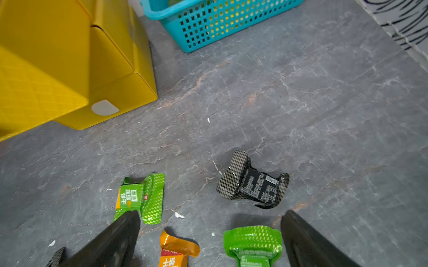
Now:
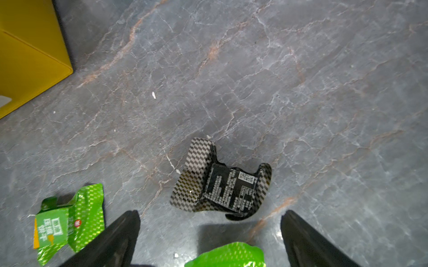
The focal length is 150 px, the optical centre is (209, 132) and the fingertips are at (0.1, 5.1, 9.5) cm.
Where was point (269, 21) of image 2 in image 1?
[290, 85]
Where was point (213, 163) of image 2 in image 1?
[247, 168]
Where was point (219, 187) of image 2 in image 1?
[251, 184]
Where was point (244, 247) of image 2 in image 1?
[267, 231]
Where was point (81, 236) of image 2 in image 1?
[146, 207]
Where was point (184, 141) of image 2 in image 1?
[226, 152]
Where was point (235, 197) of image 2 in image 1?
[263, 192]
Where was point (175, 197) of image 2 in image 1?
[219, 187]
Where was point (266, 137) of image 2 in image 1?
[286, 157]
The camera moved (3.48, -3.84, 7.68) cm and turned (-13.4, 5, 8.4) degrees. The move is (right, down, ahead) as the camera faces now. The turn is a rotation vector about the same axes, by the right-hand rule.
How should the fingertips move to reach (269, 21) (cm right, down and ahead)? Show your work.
Match in image 1: (290, 85)
Lens distortion: small, but non-square pixels can throw off triangulation
Estimated depth: about 16.9 cm
Right of the camera: about 6.8 cm
Down from the camera: about -11.7 cm
From the fingertips = (right, down, depth) - fingertips = (6.8, -11.7, 16.9) - (0.1, 5.1, 9.5) = (6.7, -16.8, 7.4) cm
Would closing now pinch that exact spot? no
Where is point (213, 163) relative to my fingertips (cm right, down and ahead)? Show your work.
Match in image 1: (247, 168)
Lens distortion: small
Without the rotation = (247, 168) rotated by (13.4, -5, -8.4) degrees = (235, 127)
Disparity in y = 127 - 163 = -36 px
Pixels from centre = 127 - 132 = -5 px
Depth = (focal length * move down - pixels from centre * move ahead) / disparity = (150 * (-3.84) - (-5) * 7.68) / (-36) = (-576 - (-38.4)) / (-36) = -537.6 / (-36) = 14.9 cm
Right of the camera: about 0.3 cm
Down from the camera: about 2.8 cm
From the fingertips = (right, down, depth) - fingertips = (0.3, 2.8, 14.9) - (0.1, 5.1, 9.5) = (0.2, -2.3, 5.4) cm
Would closing now pinch that exact spot? no
